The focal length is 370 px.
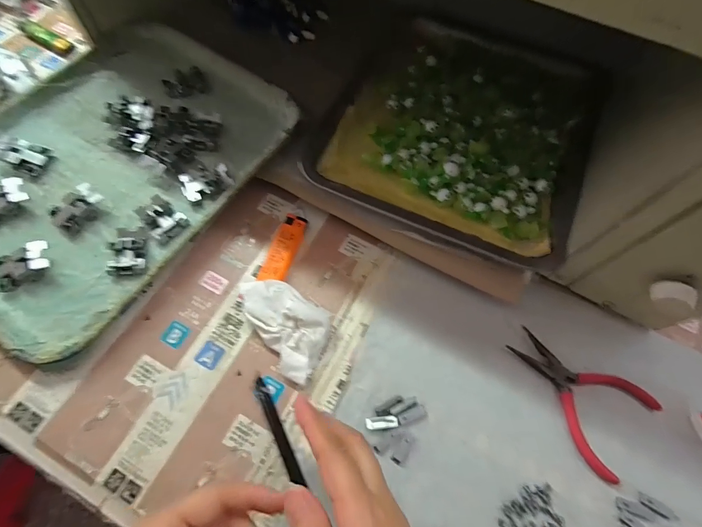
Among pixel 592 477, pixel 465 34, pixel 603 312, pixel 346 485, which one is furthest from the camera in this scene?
pixel 465 34

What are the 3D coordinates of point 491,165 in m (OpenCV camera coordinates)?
(0.140, -0.099, 0.374)

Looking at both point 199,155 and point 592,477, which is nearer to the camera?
point 592,477

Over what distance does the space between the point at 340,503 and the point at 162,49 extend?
474mm

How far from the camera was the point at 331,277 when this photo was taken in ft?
1.151

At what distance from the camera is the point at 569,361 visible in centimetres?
33.0

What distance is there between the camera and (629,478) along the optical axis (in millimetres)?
302

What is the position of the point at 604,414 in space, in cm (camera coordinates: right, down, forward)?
(21.2, 12.6, 32.0)

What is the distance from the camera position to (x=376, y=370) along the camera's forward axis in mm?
319

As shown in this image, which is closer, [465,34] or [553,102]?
[553,102]

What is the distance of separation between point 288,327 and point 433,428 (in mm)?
144

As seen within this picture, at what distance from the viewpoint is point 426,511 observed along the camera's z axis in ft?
0.911

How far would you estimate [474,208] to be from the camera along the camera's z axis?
353mm

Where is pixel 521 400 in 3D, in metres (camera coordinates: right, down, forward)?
(0.143, 0.115, 0.320)

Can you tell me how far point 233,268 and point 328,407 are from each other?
153 millimetres

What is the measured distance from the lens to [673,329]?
361mm

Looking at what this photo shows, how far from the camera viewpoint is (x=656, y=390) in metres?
0.337

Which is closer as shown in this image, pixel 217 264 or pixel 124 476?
pixel 124 476

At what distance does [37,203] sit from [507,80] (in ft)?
1.687

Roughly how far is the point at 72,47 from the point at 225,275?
0.371 meters

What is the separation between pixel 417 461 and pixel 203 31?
0.551m

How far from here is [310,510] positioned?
0.617 ft

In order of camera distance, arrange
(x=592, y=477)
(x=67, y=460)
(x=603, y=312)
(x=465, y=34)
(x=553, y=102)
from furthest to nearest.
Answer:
(x=465, y=34) > (x=553, y=102) > (x=603, y=312) > (x=592, y=477) > (x=67, y=460)
